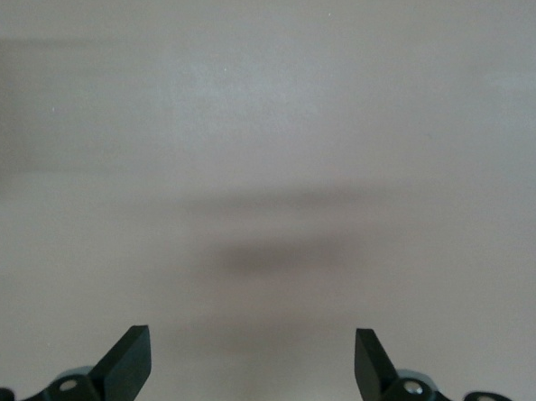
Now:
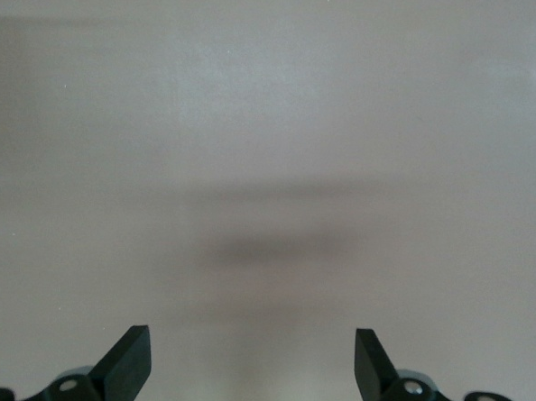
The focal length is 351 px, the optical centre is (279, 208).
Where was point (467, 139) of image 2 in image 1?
[480, 156]
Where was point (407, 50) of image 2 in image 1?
[413, 64]
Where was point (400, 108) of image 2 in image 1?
[407, 125]
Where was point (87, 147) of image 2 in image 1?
[77, 172]
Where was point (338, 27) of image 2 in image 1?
[340, 42]
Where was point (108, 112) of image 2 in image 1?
[99, 135]
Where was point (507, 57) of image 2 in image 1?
[519, 69]
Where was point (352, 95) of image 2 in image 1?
[356, 113]
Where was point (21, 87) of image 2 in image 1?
[7, 111]
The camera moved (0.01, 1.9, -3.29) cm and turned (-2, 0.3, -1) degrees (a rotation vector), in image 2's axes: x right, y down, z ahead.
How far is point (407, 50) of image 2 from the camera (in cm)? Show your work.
In image 1: (413, 64)
Lens distortion: small
Corrected for the turn = (413, 64) rotated by (2, -0.3, 1) degrees = (416, 52)
Disparity in x = 416 − 407 = 9 px, too small to triangulate
Depth by eye ≈ 52.1 cm
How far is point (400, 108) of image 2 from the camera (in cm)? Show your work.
In image 1: (407, 125)
Lens distortion: small
Corrected for the turn = (407, 125) rotated by (2, -0.3, 1) degrees = (408, 114)
Disparity in x = 408 − 400 = 8 px, too small to triangulate
Depth by eye ≈ 53.9 cm
